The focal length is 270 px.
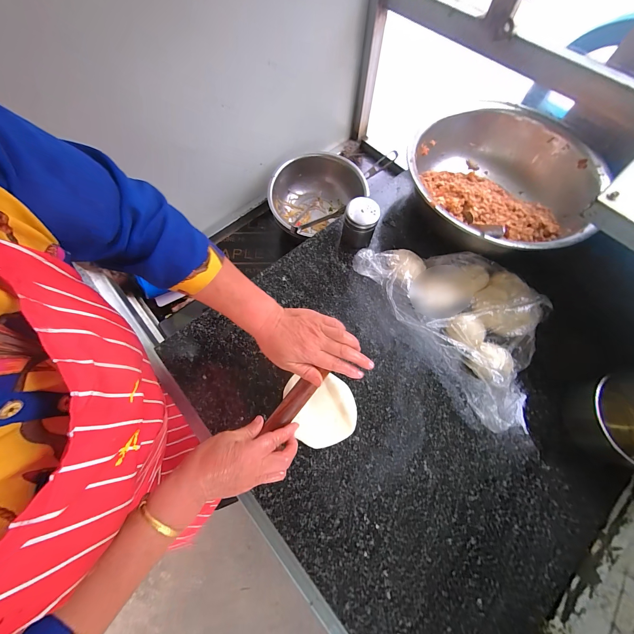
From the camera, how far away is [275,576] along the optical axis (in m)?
0.96

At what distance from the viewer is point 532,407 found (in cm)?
44.4

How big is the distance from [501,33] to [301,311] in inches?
24.59

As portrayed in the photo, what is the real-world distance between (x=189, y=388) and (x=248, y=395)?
0.323 feet

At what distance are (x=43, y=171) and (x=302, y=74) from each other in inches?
32.10

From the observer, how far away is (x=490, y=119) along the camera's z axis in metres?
0.55

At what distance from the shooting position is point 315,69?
755 mm

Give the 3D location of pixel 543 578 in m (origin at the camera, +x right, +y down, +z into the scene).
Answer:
(0.300, 0.346, 0.361)

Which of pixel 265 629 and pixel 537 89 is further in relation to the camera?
pixel 265 629

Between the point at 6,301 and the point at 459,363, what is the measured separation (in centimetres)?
54.2

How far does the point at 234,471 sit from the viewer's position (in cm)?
32.3

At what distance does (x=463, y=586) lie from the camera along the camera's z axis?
360mm

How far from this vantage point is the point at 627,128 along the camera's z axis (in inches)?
18.58

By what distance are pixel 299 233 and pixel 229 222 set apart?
0.23 meters

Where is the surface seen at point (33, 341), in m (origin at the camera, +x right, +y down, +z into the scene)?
(-0.202, 0.017, 0.195)

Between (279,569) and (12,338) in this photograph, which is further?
(279,569)

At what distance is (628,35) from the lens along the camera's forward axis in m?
0.44

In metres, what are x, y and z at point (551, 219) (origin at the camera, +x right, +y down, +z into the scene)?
(0.442, -0.184, 0.515)

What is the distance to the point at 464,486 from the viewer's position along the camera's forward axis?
40.2 cm

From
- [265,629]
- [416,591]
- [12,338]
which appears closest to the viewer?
[12,338]

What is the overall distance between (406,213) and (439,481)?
0.50 metres

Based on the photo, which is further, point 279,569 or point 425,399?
point 279,569

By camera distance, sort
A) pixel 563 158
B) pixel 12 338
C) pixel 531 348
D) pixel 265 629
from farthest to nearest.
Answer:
pixel 265 629
pixel 563 158
pixel 531 348
pixel 12 338
